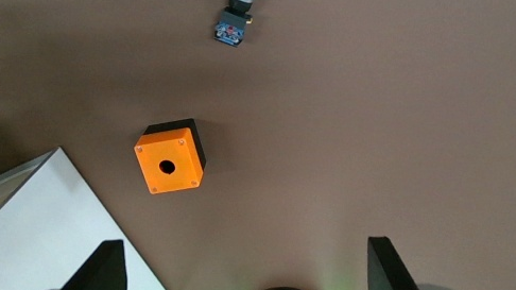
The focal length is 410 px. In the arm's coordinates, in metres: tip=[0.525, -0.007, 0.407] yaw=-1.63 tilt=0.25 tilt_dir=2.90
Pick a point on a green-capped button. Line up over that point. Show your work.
Green-capped button: at (236, 13)
Spot straight below the gripper: (276, 28)
Error right in the picture ≈ -0.052 m
Error up in the picture ≈ 0.024 m
Picture right, in the arm's axes = (cos(yaw), sin(yaw)) = (cos(-1.63), sin(-1.63)) = (-0.059, -0.998)
Picture up, in the arm's axes = (-sin(yaw), cos(yaw)) = (0.998, -0.059)
Move = error right × picture right + error up × picture up = -0.052 × (-0.059, -0.998) + 0.024 × (0.998, -0.059) = (0.027, 0.050) m
Target = tip + move = (0.525, -0.007) + (0.027, 0.050) = (0.552, 0.043) m
Length of the move = √(0.027² + 0.050²) = 0.057 m
Lined up already (within 0.02 m)? 0.057 ≥ 0.02, so no
